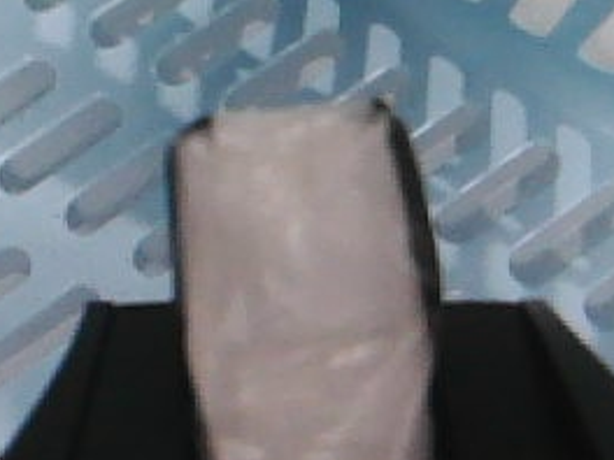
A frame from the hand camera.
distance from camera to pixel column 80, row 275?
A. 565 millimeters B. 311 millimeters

B. 311 millimeters

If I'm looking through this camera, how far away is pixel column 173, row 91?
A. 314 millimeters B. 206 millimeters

A. 314 millimeters

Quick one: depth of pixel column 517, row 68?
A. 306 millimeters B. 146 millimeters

A. 306 millimeters

